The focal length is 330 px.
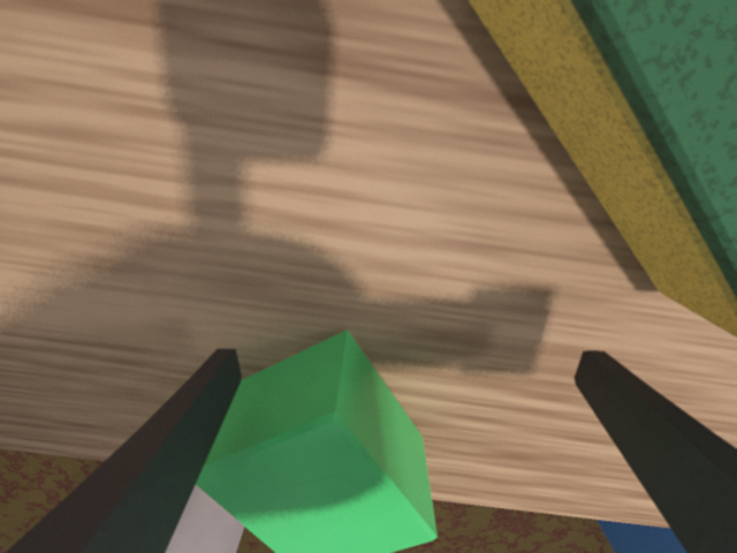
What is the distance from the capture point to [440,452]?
5.59 inches

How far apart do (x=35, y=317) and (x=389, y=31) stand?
15.1 centimetres

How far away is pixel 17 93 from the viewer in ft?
0.290

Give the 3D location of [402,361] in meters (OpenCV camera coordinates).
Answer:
(0.013, 0.032, 0.122)

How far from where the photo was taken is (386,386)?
0.408 ft

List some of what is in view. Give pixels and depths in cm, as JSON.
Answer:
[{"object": "block", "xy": [323, 457], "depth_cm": 8.7}]

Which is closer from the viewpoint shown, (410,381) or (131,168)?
(131,168)

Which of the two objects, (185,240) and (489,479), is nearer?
(185,240)

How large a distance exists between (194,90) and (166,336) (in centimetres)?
8.4

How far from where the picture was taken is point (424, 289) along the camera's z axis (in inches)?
4.31

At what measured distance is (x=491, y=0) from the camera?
68 millimetres

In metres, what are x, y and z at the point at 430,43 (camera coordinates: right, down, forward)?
(0.015, -0.058, 0.081)

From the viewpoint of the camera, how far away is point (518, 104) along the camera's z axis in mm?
86

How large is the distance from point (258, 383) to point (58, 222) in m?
0.081

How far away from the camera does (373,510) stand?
96 mm

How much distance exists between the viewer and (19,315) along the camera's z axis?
11.8 centimetres

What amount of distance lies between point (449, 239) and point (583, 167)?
0.039 m
